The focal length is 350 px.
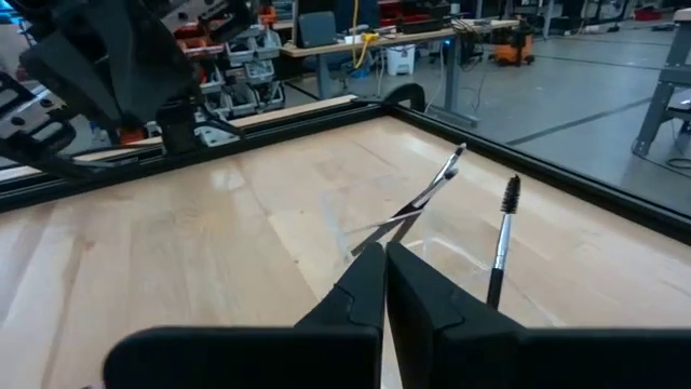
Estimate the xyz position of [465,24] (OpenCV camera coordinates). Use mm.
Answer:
(864, -1251, 2533)

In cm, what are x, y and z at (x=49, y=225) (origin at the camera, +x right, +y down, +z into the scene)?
(-35.5, 3.5, 41.2)

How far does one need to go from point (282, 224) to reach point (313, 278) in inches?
3.72

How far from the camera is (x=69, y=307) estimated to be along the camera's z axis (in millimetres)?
294

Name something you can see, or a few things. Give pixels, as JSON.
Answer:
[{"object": "pale-tipped brush", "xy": [424, 200]}, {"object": "bristled spoolie wand", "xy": [500, 238]}]

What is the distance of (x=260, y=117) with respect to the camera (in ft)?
2.365

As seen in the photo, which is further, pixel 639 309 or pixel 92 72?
pixel 639 309

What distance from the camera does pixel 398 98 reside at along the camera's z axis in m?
0.667

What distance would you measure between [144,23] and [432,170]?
0.354m

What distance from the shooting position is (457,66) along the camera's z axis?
9.114ft

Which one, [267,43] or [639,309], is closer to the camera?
[639,309]

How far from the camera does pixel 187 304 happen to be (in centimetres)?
28.8

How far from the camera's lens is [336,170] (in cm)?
48.2

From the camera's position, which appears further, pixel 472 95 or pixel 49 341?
pixel 472 95

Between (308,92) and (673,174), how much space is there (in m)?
2.782

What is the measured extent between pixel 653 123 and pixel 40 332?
2898mm

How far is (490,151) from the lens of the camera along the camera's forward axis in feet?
1.562

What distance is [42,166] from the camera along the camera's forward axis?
0.449 metres
